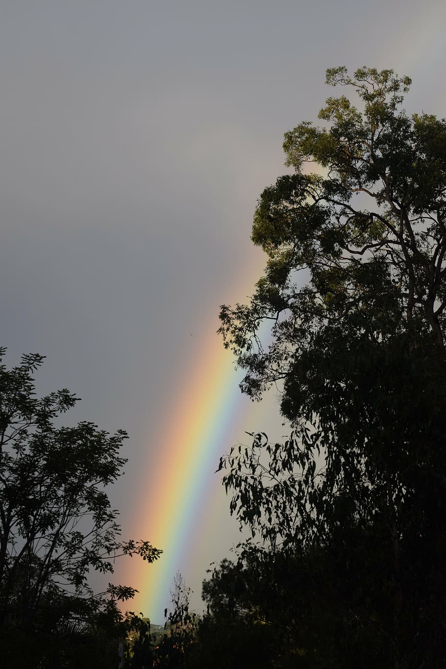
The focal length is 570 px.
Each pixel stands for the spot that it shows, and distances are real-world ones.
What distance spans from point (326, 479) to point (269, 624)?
3.55 metres

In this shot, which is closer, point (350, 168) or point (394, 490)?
point (394, 490)

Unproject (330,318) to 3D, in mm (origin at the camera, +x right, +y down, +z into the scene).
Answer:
(3376, -494, 17828)

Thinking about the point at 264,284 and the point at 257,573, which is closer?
the point at 257,573

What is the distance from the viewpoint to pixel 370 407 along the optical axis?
7.91m

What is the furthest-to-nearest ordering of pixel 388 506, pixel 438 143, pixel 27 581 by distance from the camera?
pixel 438 143, pixel 27 581, pixel 388 506

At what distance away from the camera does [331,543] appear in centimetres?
751

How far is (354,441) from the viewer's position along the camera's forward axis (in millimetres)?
7785

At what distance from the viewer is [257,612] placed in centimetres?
848

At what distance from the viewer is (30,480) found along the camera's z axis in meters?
14.7

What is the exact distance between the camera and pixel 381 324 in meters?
9.00

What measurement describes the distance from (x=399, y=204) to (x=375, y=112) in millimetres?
3914

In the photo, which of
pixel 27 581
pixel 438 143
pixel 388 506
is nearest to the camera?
pixel 388 506

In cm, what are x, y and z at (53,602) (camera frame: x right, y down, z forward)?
(-413, 651, 1374)

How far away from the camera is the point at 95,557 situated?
49.5 feet

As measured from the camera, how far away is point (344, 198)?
20500 millimetres

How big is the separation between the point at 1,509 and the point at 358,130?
1704 centimetres

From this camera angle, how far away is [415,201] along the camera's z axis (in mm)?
18609

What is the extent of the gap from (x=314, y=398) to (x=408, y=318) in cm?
828

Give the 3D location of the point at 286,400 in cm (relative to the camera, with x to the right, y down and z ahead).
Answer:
(212, 219, 1872)

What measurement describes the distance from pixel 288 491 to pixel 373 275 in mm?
12192

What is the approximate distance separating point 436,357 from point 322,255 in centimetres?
938

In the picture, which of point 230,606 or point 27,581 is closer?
point 230,606
